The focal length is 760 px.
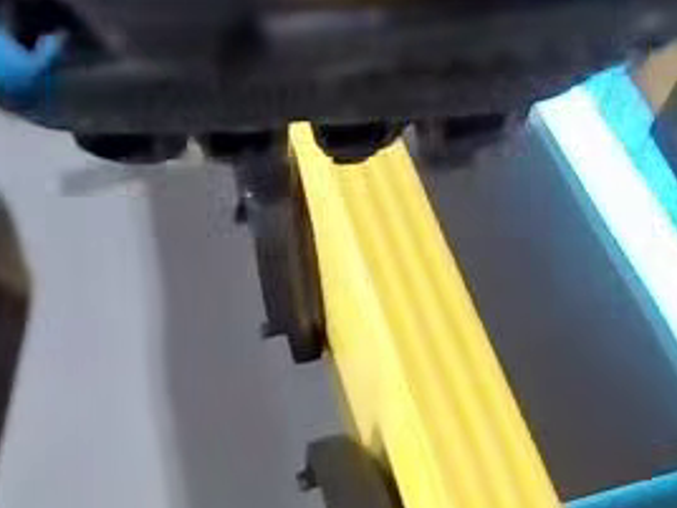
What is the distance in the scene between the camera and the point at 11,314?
0.267ft

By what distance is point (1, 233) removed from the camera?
7.7cm

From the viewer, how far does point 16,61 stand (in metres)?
0.060

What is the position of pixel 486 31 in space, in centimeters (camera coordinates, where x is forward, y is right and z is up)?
(6.0, 1.1, 1.6)

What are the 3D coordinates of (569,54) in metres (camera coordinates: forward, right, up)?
(0.064, 0.018, 0.015)

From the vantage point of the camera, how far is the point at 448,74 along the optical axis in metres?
0.067

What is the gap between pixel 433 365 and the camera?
1.102 ft

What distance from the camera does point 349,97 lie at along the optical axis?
2.83 inches

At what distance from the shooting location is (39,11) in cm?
5.6

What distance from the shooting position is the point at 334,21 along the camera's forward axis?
5.8 cm

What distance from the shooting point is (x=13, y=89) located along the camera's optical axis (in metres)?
0.063
